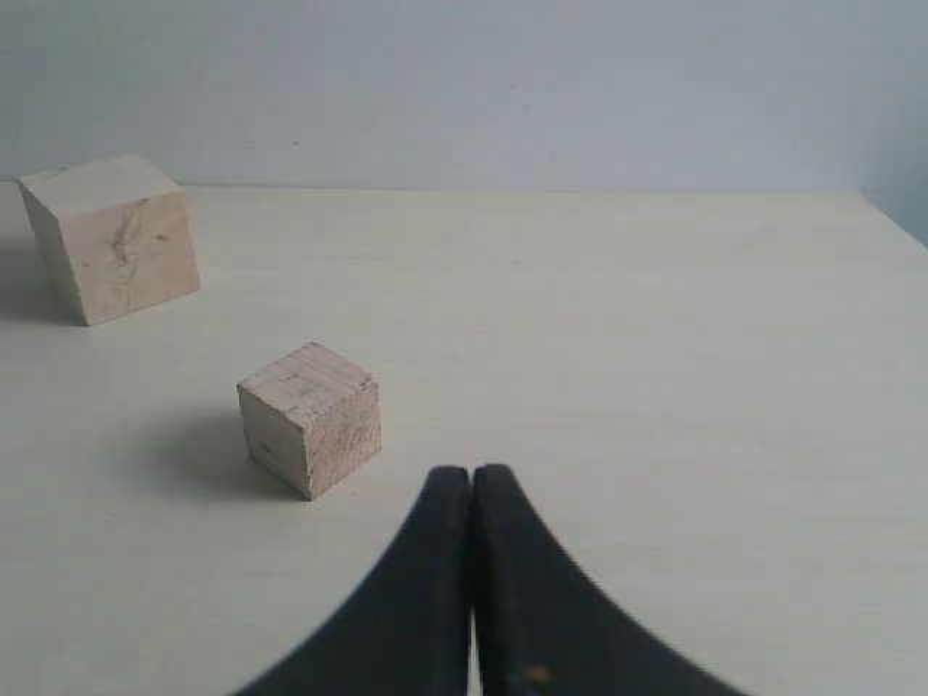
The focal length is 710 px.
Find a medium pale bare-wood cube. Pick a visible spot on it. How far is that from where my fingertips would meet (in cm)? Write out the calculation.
Where the fingertips would meet: at (471, 518), depth ≈ 12.0 cm
Medium pale bare-wood cube: at (108, 218), depth ≈ 45.2 cm
Forward = object depth - fingertip depth = 45.2 - 12.0 = 33.2 cm
Right of the fingertips ≈ -22.3 cm
Down from the fingertips ≈ -9.6 cm
Total distance = √(forward² + right² + down²) = √(33.2² + (-22.3)² + (-9.6)²) = 41.1 cm
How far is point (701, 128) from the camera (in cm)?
67.0
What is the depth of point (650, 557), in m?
0.337
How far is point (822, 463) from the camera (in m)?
0.394
